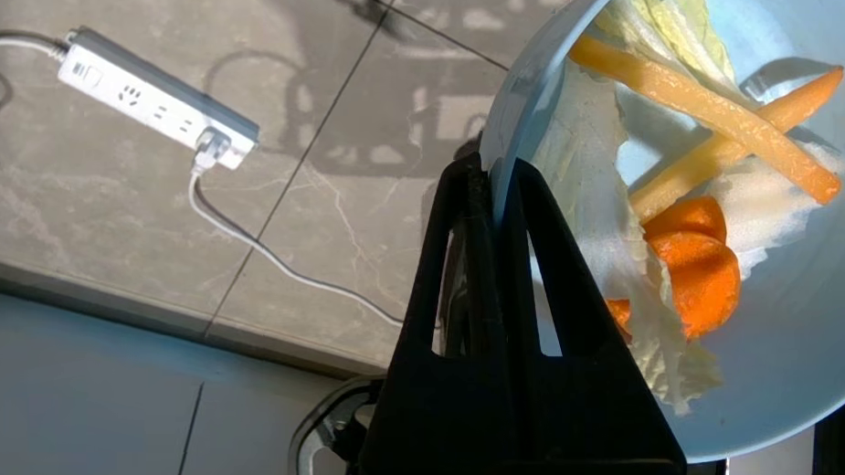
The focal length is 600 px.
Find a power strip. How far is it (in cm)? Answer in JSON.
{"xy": [103, 69], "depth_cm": 62.6}
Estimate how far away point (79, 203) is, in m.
0.788
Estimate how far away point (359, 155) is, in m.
0.761
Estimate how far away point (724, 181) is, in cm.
15.5
